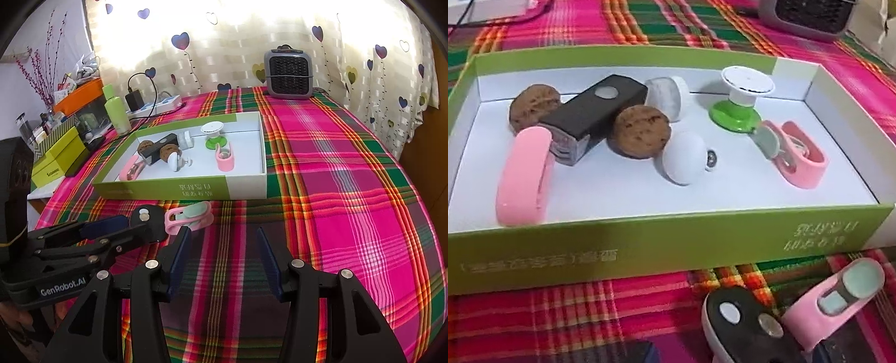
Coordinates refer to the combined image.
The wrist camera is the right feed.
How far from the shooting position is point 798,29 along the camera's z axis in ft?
1.379

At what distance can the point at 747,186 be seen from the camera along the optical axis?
201mm

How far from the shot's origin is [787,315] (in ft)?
0.431

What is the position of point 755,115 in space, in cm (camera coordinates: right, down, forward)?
(5.4, -4.4, 24.6)

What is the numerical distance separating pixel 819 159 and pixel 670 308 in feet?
0.400

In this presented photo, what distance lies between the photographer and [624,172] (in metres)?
0.195

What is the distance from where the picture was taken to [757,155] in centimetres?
22.3

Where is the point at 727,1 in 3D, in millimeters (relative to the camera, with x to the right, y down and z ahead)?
(68, -258, 498)

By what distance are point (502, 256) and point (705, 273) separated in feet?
0.267

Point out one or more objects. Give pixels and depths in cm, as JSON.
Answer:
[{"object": "black-faced disc", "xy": [753, 350], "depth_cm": 11.2}, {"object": "green-and-white box", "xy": [636, 252], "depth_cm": 13.8}]

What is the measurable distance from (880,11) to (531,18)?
541 millimetres

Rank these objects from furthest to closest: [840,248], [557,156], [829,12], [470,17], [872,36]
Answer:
[872,36] → [829,12] → [470,17] → [557,156] → [840,248]

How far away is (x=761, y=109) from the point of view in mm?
262

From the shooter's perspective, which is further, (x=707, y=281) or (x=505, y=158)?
(x=505, y=158)

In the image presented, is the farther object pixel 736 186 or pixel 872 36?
pixel 872 36

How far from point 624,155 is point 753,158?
0.241ft

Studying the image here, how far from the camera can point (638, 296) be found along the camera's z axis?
0.144m

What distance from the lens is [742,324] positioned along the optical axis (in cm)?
11.9
